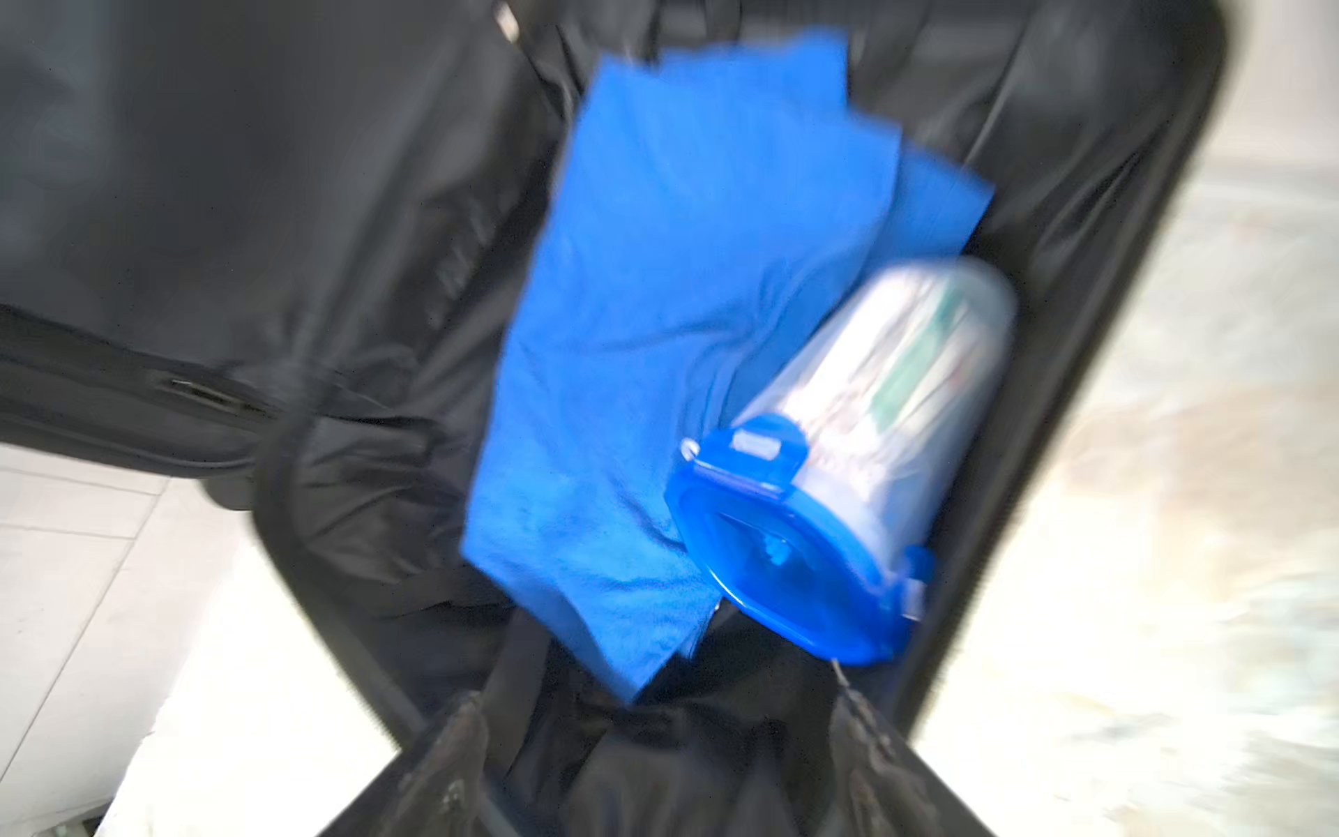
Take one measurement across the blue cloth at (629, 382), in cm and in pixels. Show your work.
Actual span ≈ 29.3 cm
Edge pixels: (496, 581), (846, 59)
Span in pixels = √((846 − 496)² + (581 − 59)²) = 628 px
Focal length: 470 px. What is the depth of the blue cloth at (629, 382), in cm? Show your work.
Distance from the camera = focal length × actual span ÷ span in pixels = 470 × 29.3 ÷ 628 = 21.9 cm
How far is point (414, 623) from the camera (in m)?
0.24
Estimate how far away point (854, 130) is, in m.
0.21
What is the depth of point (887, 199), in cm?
21.2
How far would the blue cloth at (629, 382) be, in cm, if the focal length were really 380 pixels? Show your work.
Distance from the camera = focal length × actual span ÷ span in pixels = 380 × 29.3 ÷ 628 = 17.7 cm
